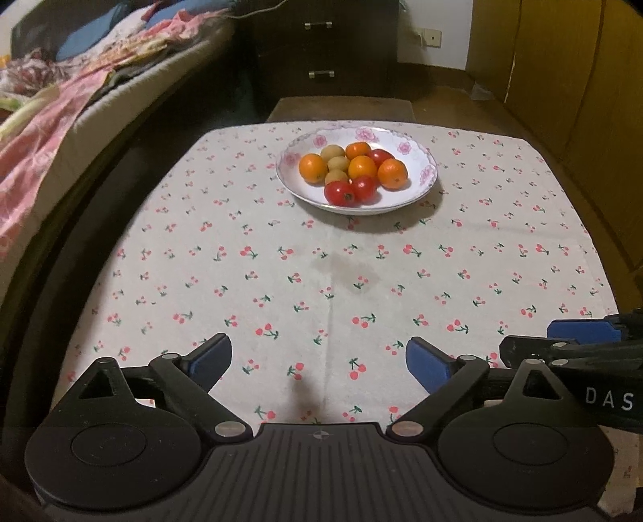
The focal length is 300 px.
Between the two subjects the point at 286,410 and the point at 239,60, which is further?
the point at 239,60

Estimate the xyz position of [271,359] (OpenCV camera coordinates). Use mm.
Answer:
(-39, 70, 232)

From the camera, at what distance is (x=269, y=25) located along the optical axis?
782mm

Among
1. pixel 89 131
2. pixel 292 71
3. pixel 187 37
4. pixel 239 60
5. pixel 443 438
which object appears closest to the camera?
pixel 443 438

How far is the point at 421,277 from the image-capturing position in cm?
27.1

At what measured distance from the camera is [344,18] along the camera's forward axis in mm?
762

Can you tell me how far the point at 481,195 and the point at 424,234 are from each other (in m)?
0.12

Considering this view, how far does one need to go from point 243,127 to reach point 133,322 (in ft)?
1.27

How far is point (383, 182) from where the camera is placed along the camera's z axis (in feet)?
1.07

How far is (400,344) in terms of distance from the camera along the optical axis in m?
0.23

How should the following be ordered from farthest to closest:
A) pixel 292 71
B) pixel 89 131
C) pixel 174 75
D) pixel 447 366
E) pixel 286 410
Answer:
pixel 292 71 → pixel 174 75 → pixel 89 131 → pixel 286 410 → pixel 447 366

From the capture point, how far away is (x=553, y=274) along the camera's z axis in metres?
0.26

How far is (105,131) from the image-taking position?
12.29 inches

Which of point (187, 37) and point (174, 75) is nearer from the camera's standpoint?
point (174, 75)

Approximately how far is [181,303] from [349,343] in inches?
6.29

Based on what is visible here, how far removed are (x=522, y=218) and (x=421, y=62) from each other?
1.35 metres

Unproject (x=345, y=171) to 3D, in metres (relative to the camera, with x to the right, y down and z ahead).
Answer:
(0.029, -0.117, 0.339)

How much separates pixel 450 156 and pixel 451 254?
0.19 meters

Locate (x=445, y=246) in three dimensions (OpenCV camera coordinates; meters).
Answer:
(0.130, -0.025, 0.291)

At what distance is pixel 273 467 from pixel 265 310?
0.21m

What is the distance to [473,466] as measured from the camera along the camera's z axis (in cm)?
4.4

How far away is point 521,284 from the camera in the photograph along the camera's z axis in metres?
0.26

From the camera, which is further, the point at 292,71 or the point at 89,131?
the point at 292,71
